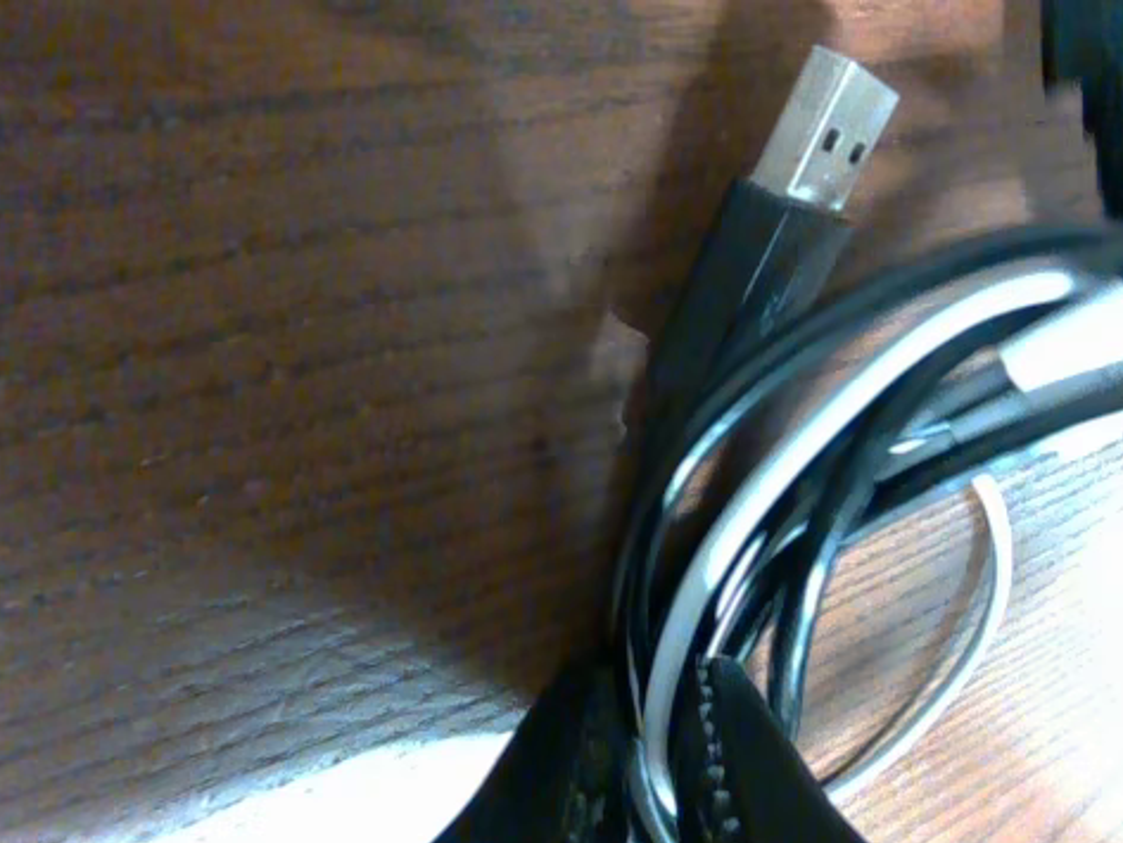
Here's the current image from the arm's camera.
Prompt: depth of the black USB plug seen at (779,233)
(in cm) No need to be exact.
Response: 8 cm

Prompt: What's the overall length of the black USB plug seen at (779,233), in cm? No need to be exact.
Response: 4 cm

